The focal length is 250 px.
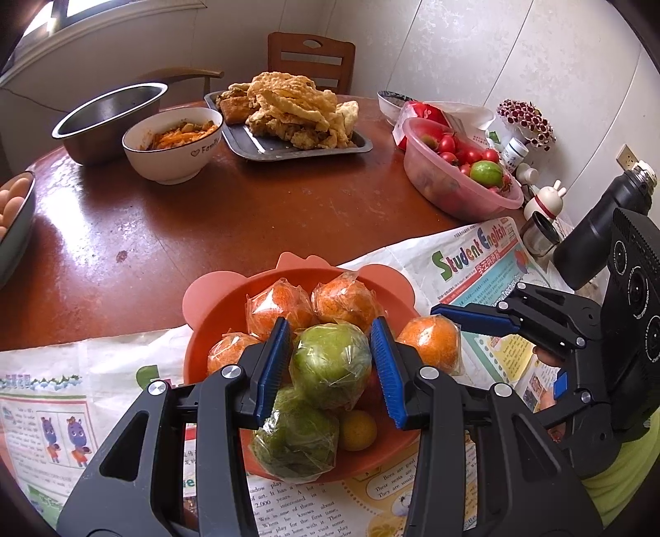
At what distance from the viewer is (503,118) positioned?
0.502 m

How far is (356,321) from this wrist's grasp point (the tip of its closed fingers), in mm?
20

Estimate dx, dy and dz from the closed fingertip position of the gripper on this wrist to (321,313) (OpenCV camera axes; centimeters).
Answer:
(-0.5, -0.6, 1.7)

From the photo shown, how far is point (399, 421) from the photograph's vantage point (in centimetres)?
6.6

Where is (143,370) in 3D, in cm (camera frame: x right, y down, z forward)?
(-11.8, 6.7, 11.8)

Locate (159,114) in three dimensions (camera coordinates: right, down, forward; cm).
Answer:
(-20.3, -17.9, 21.3)

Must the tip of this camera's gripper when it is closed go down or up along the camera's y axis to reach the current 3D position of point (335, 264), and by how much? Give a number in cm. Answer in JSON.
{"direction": "up", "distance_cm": 3.5}

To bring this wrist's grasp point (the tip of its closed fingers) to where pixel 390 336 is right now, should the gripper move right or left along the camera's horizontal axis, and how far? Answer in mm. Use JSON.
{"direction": "right", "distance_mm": 26}

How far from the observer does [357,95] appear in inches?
37.87

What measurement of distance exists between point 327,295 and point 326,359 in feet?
0.171

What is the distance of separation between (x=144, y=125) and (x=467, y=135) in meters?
0.496

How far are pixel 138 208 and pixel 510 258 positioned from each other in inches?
18.23

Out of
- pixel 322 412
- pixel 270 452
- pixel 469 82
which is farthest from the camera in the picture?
pixel 469 82

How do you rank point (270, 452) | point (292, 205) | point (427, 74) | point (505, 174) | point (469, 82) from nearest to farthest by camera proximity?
1. point (270, 452)
2. point (292, 205)
3. point (505, 174)
4. point (469, 82)
5. point (427, 74)

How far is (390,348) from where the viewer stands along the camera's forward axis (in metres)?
0.094

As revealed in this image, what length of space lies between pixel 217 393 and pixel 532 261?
0.443 m

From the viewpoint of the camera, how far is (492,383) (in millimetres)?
177

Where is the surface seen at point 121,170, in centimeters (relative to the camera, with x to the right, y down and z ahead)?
(-26.0, -11.7, 22.1)

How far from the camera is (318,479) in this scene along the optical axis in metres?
0.095

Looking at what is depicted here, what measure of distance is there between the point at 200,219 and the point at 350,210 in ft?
0.497

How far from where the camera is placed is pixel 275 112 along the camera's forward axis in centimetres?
28.7

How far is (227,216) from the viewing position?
0.717 feet

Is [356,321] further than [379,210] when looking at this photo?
No

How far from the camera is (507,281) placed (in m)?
0.267

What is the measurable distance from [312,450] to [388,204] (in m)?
0.263

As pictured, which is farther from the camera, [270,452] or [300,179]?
[300,179]
